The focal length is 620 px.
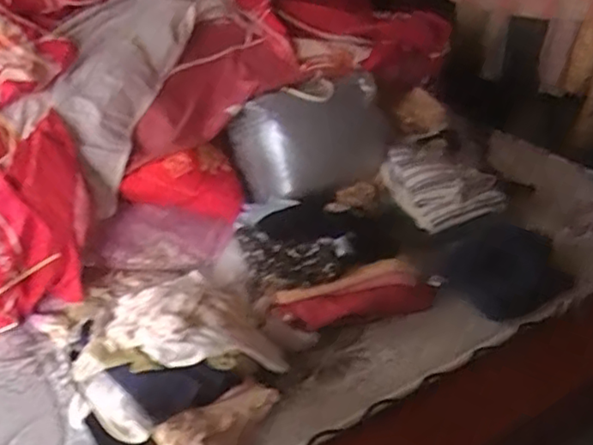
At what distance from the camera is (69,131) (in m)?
1.33

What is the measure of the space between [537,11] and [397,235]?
78.9 centimetres

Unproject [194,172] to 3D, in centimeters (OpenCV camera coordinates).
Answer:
(-23.3, -11.5, 143.0)

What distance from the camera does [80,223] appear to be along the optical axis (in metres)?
1.30

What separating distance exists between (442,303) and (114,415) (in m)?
0.68

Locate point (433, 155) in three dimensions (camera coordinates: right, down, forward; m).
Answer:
(0.340, -0.165, 1.542)

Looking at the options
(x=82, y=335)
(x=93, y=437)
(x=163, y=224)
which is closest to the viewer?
(x=93, y=437)

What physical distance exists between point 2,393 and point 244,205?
0.63 m

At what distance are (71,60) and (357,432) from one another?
3.318 ft

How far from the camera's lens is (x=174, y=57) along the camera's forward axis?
145.8 centimetres

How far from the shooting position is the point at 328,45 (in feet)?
4.85

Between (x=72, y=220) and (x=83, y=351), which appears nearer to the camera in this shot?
(x=83, y=351)

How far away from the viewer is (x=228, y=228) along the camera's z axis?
57.16 inches

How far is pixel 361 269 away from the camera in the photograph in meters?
1.29

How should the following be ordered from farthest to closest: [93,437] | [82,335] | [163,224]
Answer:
[163,224]
[82,335]
[93,437]

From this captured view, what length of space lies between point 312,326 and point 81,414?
0.46 metres

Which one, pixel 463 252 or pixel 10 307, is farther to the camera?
pixel 463 252

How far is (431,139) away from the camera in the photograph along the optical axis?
62.17 inches

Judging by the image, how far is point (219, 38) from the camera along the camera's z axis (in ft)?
5.06

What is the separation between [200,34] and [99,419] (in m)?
0.94

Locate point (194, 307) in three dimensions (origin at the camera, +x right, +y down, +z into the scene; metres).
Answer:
(-0.188, 0.156, 1.152)

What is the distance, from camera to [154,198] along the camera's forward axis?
4.603 feet

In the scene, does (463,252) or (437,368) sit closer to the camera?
(437,368)
